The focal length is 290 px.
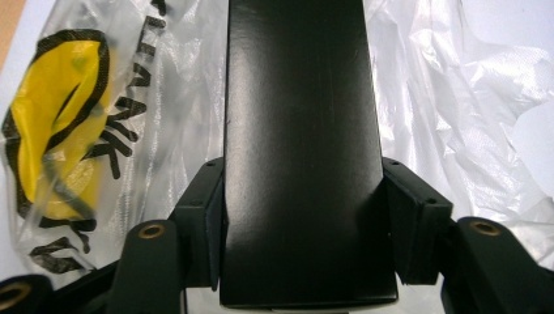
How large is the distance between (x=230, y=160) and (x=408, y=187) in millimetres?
51

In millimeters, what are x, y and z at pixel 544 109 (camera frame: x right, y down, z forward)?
(255, -45, 269)

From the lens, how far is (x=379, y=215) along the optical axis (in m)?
0.08

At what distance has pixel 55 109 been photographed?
5.64 inches

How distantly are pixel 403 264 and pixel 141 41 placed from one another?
0.573 feet

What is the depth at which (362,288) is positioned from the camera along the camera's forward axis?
77 millimetres

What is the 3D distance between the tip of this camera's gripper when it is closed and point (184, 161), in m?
0.09

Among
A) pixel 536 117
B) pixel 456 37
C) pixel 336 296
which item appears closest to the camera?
pixel 336 296

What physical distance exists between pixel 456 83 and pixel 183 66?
0.635ft

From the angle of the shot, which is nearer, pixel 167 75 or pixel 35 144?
pixel 35 144

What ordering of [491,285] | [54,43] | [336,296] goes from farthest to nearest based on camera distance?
1. [54,43]
2. [336,296]
3. [491,285]

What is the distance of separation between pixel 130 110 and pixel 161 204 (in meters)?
0.06

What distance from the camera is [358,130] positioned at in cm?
9.0

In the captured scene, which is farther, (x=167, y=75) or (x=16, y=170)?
(x=167, y=75)

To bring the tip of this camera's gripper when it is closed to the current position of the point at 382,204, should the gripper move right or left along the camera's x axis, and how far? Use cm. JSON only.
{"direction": "right", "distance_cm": 2.2}

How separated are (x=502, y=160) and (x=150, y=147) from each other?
0.725 feet

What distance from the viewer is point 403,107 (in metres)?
0.22

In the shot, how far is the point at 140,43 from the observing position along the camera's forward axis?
0.17 metres

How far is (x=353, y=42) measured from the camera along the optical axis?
9.9cm

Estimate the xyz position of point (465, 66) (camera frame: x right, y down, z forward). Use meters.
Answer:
(0.144, -0.069, 0.215)

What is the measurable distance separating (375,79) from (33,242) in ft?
0.75

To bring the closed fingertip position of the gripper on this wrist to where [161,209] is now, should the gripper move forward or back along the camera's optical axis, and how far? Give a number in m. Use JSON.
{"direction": "forward", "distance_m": 0.055}

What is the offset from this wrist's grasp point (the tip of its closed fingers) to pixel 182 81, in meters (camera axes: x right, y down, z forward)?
(-0.062, -0.049, 0.049)

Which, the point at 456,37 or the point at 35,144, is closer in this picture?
the point at 35,144

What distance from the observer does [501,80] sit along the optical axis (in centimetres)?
20.8

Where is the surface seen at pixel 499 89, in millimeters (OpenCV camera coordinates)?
(164, -49, 207)

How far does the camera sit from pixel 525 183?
17.4cm
